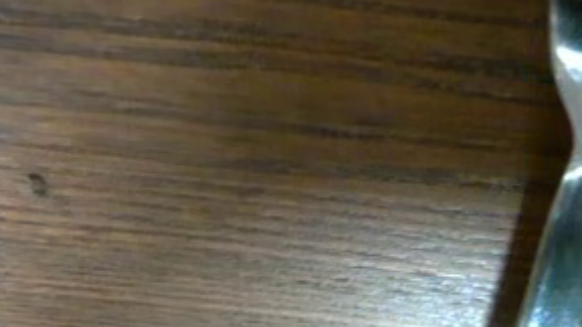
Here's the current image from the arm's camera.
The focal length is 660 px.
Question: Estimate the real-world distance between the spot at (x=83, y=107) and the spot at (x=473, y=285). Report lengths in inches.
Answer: 2.2in

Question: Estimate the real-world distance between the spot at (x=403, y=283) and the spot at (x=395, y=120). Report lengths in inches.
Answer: 0.9in

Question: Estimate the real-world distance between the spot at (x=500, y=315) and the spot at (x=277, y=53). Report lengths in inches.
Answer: 1.8in

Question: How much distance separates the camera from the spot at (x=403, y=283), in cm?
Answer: 8.7cm

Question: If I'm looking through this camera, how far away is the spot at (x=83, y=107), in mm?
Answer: 80mm

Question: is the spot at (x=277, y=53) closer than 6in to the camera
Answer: yes

